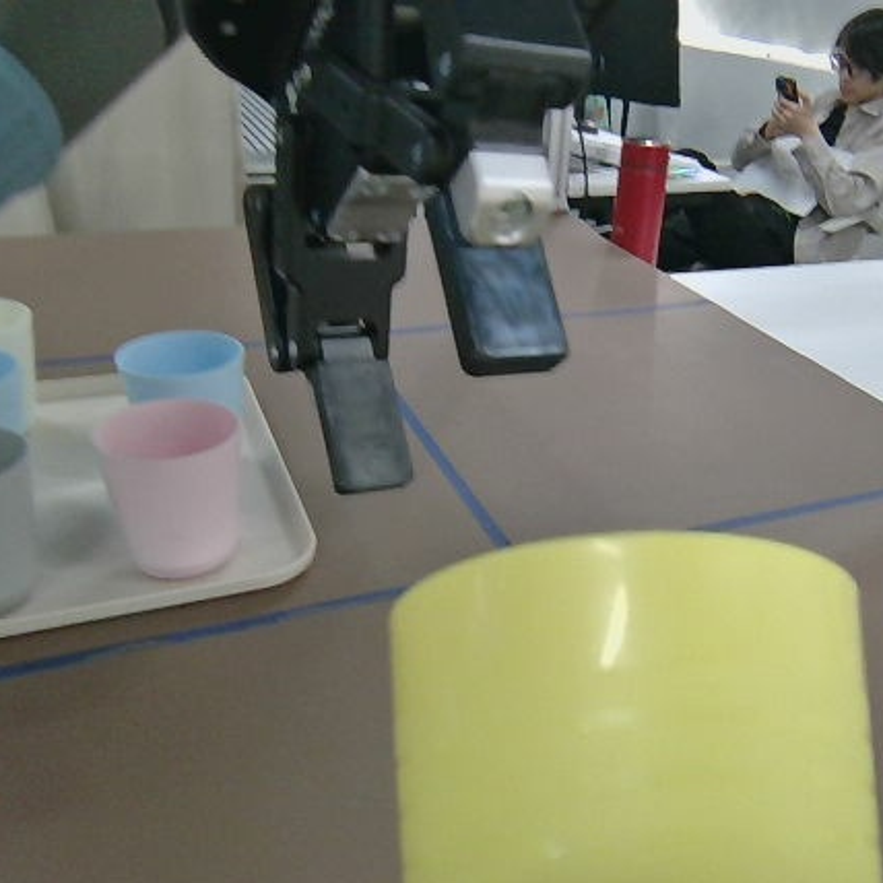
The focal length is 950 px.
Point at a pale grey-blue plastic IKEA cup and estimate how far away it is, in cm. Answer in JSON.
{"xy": [172, 362], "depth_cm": 62.1}
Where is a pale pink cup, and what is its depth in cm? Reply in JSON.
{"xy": [176, 463], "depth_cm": 49.0}
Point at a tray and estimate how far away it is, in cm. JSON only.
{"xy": [89, 582], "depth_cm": 52.7}
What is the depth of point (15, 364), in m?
0.578
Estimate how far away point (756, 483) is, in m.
0.688
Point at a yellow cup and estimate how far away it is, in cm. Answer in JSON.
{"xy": [634, 727], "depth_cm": 10.1}
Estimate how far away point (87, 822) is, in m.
0.393
